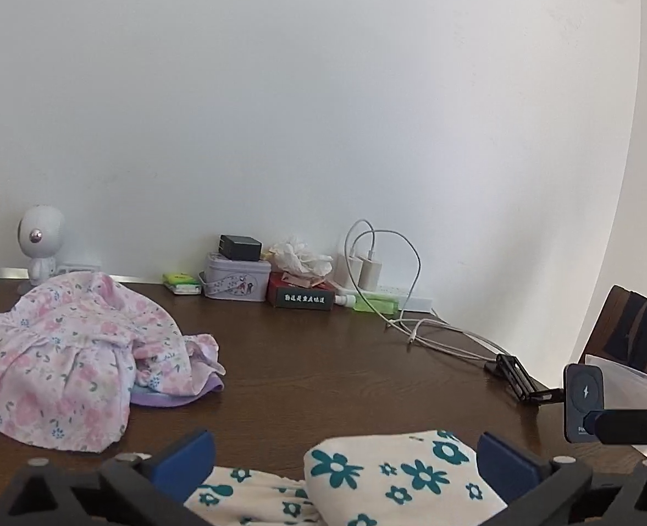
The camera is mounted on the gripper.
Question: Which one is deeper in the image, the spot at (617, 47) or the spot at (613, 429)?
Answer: The spot at (617, 47).

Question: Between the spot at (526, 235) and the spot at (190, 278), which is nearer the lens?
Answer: The spot at (190, 278).

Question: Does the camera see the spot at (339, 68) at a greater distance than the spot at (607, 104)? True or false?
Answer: False.

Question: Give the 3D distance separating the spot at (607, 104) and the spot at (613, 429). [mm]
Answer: 1276 mm.

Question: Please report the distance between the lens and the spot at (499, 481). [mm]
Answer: 108 mm.

